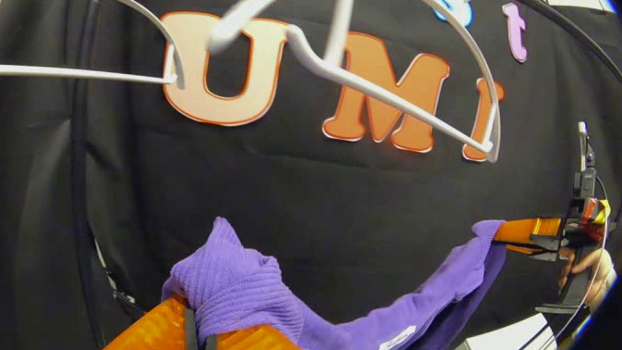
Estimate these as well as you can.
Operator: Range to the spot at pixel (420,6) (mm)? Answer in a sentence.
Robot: From the look of it, the spot at pixel (420,6) is 687 mm from the camera.
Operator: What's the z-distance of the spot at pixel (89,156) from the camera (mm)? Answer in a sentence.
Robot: From the viewpoint of this photo, the spot at pixel (89,156) is 607 mm away.
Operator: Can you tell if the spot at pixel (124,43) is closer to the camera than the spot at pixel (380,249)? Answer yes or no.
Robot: yes
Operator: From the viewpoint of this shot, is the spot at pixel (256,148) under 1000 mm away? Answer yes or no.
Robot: yes
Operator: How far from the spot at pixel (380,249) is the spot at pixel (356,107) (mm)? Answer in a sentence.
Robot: As the crow flies, the spot at pixel (356,107) to the spot at pixel (380,249) is 496 mm.
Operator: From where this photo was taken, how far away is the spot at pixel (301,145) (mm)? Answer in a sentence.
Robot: The depth at the spot at pixel (301,145) is 743 mm.
